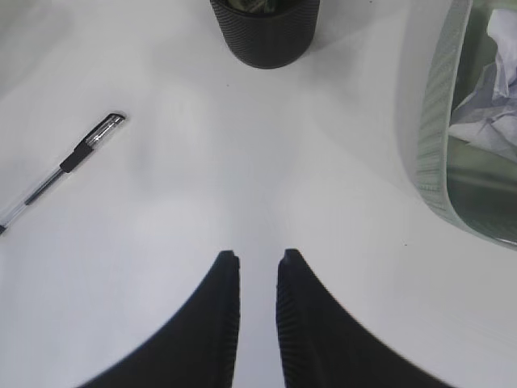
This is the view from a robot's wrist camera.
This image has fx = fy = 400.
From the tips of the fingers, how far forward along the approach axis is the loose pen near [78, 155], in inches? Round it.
9 inches.

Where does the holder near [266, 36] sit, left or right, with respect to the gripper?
Right.

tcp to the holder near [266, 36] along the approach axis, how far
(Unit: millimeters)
182 millimeters.

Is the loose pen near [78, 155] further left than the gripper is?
Yes.

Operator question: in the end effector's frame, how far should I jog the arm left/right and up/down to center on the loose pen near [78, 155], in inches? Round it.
Left 6 inches; down 2 inches.

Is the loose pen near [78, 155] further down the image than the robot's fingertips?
No.

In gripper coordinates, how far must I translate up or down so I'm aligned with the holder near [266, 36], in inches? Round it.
Up 2 inches.

